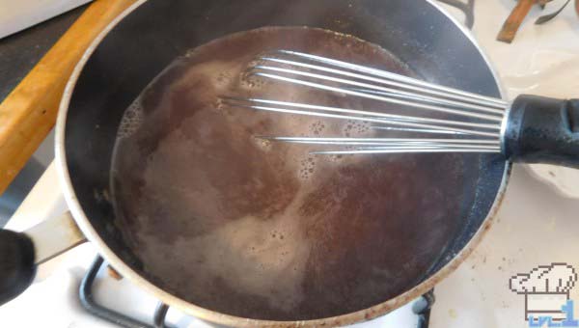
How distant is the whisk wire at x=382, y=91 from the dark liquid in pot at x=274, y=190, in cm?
Approximately 7.3 centimetres
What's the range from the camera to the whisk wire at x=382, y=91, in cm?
Approximately 30.6 centimetres
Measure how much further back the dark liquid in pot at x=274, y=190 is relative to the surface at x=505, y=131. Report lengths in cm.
Approximately 5.9 centimetres
